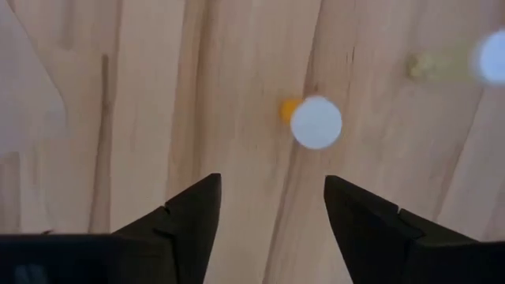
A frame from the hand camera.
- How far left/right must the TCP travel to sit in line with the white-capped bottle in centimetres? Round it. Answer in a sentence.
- Relative to the jaws, the side-to-side position of the white-capped bottle is 2 centimetres to the right.
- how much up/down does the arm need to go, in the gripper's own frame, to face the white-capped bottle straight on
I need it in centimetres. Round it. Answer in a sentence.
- In the end effector frame, the vertical misalignment between the approach axis and the white-capped bottle is 2 centimetres up.
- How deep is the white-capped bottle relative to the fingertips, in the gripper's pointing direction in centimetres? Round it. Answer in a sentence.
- Along the gripper's pointing direction, the white-capped bottle lies ahead of the fingertips by 3 centimetres.
